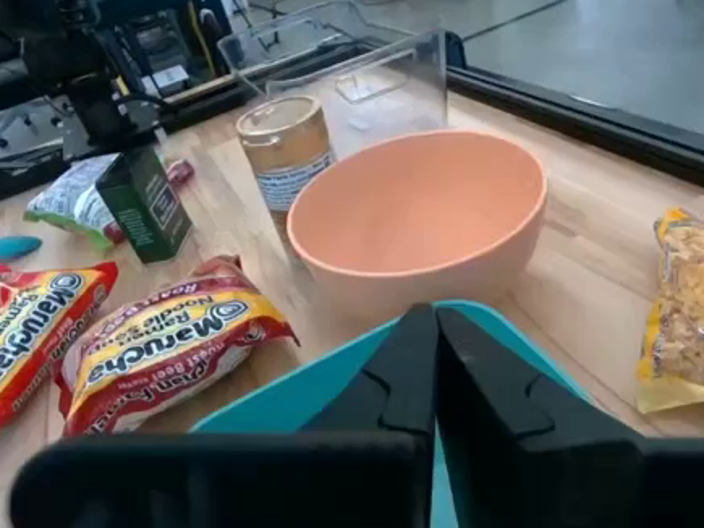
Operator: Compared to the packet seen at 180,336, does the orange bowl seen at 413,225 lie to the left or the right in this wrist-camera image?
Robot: right
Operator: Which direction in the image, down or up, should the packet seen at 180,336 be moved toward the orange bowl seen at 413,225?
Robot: up
